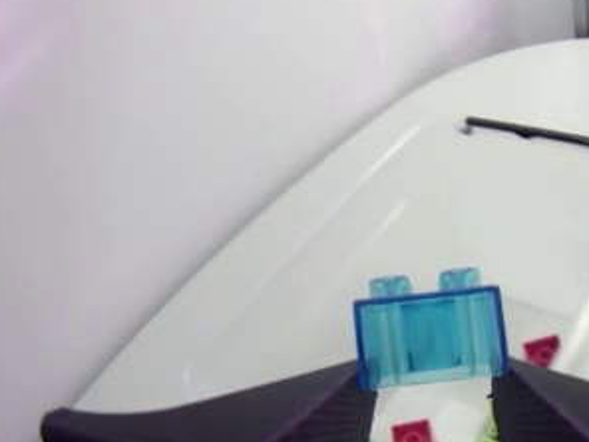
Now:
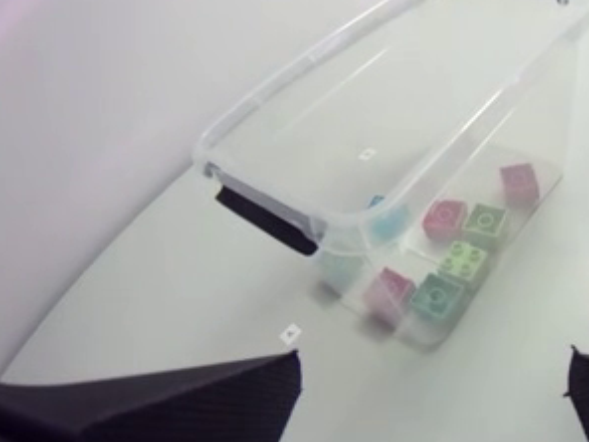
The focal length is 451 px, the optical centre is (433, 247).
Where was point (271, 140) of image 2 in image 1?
[270, 355]
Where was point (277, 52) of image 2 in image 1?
[256, 166]
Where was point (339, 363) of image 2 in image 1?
out of view
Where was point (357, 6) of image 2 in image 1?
[340, 105]
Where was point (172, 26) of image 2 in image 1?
[135, 145]
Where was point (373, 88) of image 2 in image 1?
[380, 263]
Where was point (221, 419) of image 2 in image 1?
on the gripper
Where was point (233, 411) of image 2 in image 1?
on the gripper
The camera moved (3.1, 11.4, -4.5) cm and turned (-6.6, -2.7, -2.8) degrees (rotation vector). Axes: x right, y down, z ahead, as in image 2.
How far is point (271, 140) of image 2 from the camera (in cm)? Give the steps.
Match in image 1: (270, 355)
Lens distortion: too large to triangulate
Estimated depth ≈ 32.3 cm
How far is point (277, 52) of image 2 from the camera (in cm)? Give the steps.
Match in image 1: (256, 166)
Lens distortion: too large to triangulate
Estimated depth ≈ 64.9 cm
